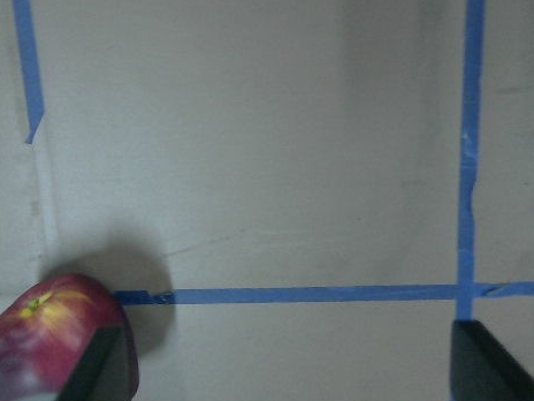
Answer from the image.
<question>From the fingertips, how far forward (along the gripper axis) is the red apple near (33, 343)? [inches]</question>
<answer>4.3 inches</answer>
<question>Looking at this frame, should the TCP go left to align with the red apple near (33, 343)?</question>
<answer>yes</answer>
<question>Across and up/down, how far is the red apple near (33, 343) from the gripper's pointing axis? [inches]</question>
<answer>4.8 inches left, 2.3 inches down</answer>
